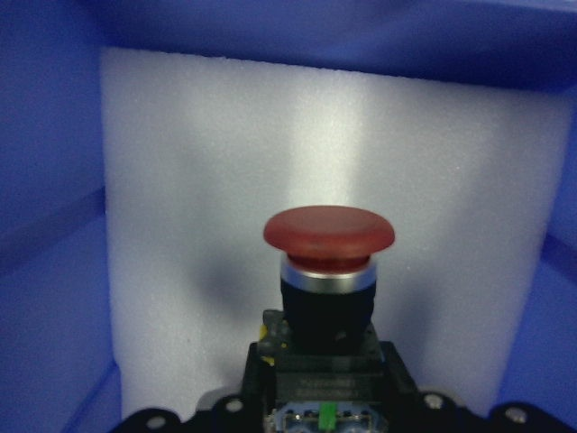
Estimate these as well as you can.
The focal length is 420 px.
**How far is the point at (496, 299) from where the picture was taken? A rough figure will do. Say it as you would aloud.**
eighteen centimetres

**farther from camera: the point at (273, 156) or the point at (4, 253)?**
the point at (273, 156)

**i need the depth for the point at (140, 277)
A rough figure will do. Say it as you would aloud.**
nineteen centimetres

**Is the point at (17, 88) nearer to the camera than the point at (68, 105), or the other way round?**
the point at (17, 88)

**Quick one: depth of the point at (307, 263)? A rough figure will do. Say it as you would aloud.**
thirteen centimetres

